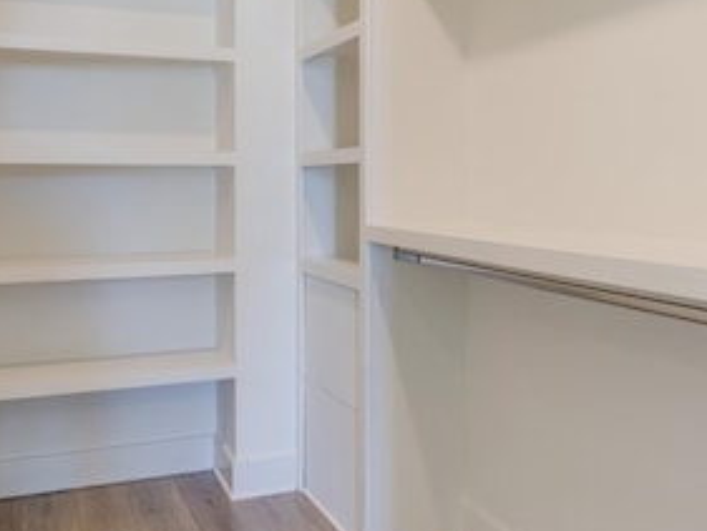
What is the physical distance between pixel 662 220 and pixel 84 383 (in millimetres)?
1981

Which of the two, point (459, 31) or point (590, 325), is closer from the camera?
point (590, 325)

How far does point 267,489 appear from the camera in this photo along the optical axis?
118 inches

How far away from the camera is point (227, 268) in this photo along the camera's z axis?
2890mm

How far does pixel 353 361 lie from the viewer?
2554 mm

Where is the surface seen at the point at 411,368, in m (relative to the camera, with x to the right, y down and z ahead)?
(0.18, 0.31, 2.48)

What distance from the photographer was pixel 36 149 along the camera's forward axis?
2748 millimetres

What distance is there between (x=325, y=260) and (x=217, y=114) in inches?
30.1

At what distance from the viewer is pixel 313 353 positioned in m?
2.89

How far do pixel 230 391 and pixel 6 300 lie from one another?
0.89 meters

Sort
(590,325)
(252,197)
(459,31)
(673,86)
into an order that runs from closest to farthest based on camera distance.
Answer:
(673,86) → (590,325) → (459,31) → (252,197)

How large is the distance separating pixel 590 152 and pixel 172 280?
181 centimetres

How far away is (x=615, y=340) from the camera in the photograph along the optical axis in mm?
1921

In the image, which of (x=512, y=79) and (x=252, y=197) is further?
(x=252, y=197)

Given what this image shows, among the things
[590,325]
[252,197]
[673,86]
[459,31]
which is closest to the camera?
[673,86]

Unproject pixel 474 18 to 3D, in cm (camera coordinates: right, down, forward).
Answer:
(37, -77, 238)

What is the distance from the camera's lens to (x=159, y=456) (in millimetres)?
3208

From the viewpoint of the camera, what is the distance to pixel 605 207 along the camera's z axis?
1.91 m

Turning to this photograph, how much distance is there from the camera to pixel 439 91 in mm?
2398

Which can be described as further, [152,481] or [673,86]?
[152,481]

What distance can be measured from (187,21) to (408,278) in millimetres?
1444

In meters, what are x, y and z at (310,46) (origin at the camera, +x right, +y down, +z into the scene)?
(-0.15, -0.79, 2.75)

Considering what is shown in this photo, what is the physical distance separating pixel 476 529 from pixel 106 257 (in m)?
1.63
